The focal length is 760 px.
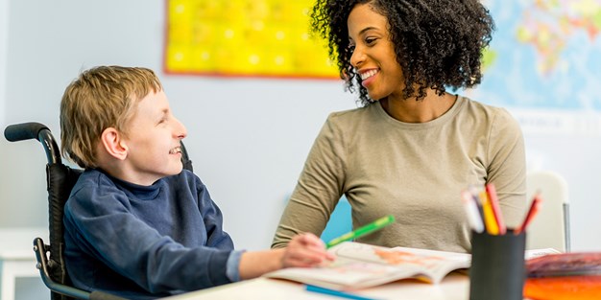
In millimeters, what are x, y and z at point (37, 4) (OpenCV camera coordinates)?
(-803, -447, 2311)

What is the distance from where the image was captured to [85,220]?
120 cm

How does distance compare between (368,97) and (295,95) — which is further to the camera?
(295,95)

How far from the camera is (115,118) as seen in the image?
53.7 inches

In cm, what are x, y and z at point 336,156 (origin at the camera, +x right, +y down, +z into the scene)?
(8, 1, 167)

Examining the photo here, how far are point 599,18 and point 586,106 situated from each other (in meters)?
0.36

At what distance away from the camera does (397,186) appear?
1591mm

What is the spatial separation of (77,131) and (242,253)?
0.48m

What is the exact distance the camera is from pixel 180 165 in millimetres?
1402

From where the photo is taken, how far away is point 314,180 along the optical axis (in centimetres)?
167

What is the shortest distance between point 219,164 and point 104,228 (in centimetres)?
133

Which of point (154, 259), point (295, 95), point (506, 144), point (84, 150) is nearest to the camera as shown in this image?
point (154, 259)

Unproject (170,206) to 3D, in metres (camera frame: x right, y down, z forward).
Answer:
(-0.24, 0.11, 1.42)

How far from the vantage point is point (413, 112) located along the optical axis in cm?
167

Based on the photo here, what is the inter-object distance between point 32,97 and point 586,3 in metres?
2.12

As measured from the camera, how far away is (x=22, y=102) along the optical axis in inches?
90.4

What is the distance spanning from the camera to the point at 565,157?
3.00 m

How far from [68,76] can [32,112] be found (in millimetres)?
157

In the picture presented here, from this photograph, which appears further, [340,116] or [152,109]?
[340,116]

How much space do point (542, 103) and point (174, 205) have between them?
6.48 ft

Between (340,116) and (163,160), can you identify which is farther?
(340,116)

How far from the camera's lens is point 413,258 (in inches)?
42.9

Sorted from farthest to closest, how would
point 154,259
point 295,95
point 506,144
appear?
point 295,95 → point 506,144 → point 154,259
